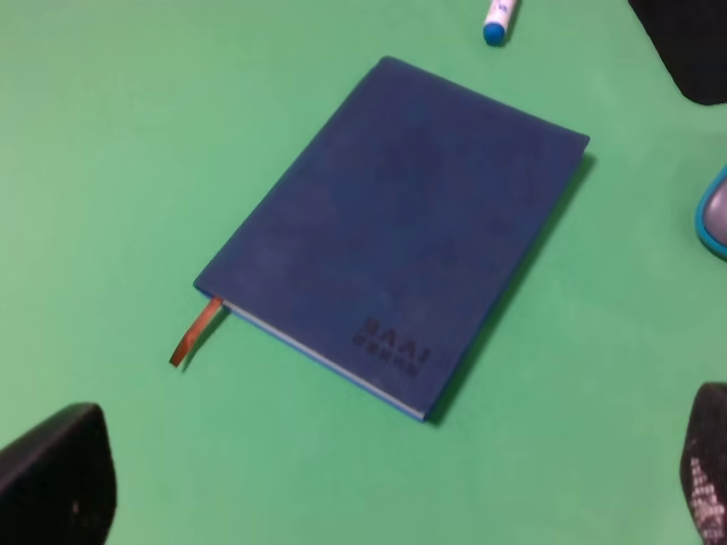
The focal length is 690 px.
**Question:** Is it pixel 725,505 or the notebook at 397,226 that's closer to the camera?
**Answer:** Pixel 725,505.

**Question:** depth of pixel 260,118
[centimetres] Roughly is fine.
**Answer:** 47 cm.

**Question:** How far does pixel 151,65 sit from the notebook at 397,226 (centimetres)? Roughly is fine.
**Answer:** 22 cm.

**Question:** Measure how far pixel 61,277 and pixel 75,152 are from each other. [centimetres] Roughly is fine.
**Answer:** 9 cm.

**Question:** Report the depth value at pixel 151,65. [centimetres] Roughly is fine.
**Answer:** 49 cm.

